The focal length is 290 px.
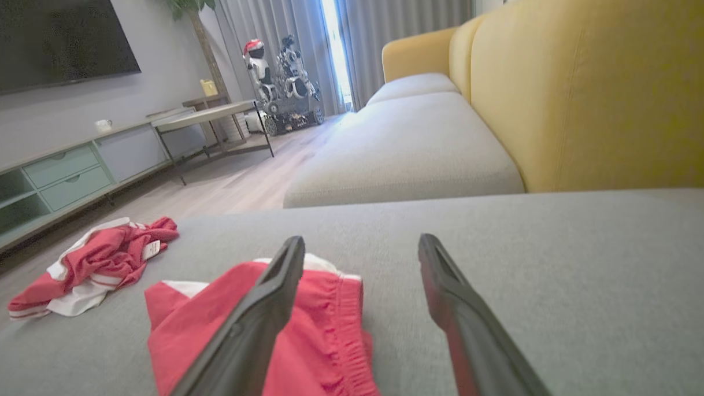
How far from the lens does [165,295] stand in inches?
10.13

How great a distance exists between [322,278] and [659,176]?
601mm

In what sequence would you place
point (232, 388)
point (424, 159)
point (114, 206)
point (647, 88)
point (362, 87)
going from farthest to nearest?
point (362, 87), point (114, 206), point (424, 159), point (647, 88), point (232, 388)

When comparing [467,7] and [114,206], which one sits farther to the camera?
[467,7]

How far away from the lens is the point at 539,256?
0.880 ft

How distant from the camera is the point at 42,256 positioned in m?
1.553

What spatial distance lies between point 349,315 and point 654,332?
21.7 cm

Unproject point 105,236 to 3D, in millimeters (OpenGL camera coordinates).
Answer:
(-347, -54, -393)

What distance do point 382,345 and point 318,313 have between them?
0.206ft

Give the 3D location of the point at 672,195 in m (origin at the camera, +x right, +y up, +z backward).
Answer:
(0.414, 0.005, -0.343)

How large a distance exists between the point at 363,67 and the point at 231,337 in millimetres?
3963

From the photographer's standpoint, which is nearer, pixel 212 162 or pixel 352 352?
pixel 352 352

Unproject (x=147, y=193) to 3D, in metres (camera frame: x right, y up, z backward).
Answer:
(-1.627, 0.031, -2.274)

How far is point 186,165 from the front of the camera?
2.908 m

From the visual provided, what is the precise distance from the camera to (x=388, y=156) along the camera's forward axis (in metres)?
0.707

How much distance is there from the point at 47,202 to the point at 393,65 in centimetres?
279.1

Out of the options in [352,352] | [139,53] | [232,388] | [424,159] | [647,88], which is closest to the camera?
[232,388]

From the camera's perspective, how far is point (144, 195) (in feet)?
7.428

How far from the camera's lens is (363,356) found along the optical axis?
0.175m

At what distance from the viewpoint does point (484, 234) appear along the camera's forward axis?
319mm

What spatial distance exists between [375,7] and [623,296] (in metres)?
3.870

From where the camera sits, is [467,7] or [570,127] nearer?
[570,127]

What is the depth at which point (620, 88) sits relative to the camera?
0.421m
